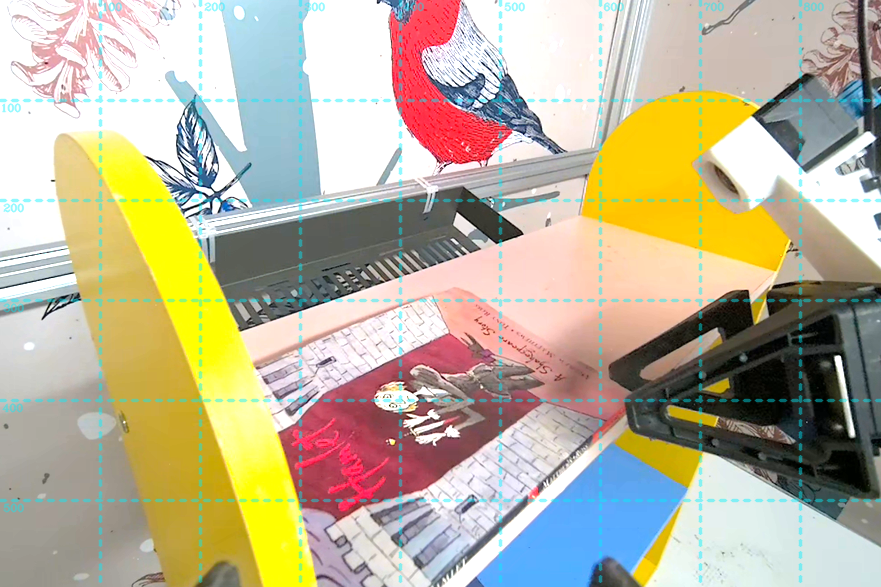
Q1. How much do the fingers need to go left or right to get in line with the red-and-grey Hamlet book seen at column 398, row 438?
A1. 0.4 cm to the left.

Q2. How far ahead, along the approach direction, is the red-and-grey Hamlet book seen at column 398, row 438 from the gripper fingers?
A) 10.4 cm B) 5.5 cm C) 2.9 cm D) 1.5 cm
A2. A

